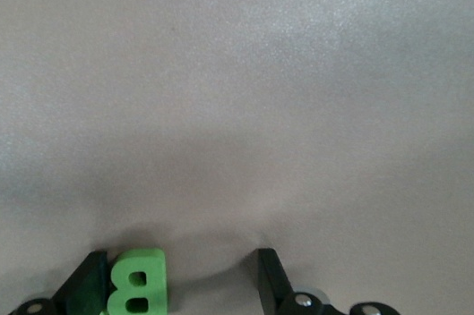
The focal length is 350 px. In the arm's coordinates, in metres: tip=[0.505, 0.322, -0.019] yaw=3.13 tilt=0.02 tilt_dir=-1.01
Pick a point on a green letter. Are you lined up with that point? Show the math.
Green letter: pixel (138, 304)
Where the gripper would land: (182, 264)
Error right in the picture ~ -0.018 m
Error up in the picture ~ -0.010 m
Picture right, in the arm's axes = (cos(yaw), sin(yaw)) = (cos(3.13), sin(3.13)) = (-1.000, 0.012)
Picture up, in the arm's axes = (-sin(yaw), cos(yaw)) = (-0.012, -1.000)
Move = error right * picture right + error up * picture up = -0.018 * (-1.000, 0.012) + (-0.010) * (-0.012, -1.000) = (0.018, 0.010) m
New position = tip + move = (0.505, 0.322) + (0.018, 0.010) = (0.523, 0.332) m
Length of the move = sqrt(0.018**2 + 0.010**2) = 0.021 m
Lined up (within 0.02 m)? 0.021 >= 0.02, so no
